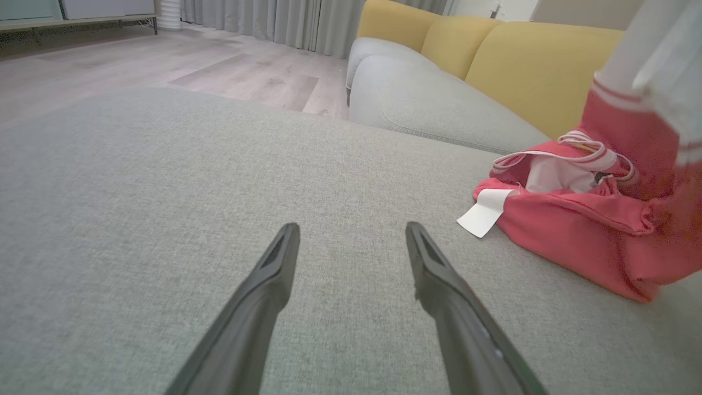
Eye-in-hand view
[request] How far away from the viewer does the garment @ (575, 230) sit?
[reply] 8.1 inches
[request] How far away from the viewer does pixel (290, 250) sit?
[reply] 3.6 inches
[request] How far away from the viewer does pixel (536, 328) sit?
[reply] 6.8 inches
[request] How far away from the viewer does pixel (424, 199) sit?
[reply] 9.9 inches
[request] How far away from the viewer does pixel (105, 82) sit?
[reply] 49.0 inches
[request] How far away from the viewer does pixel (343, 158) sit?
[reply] 11.2 inches
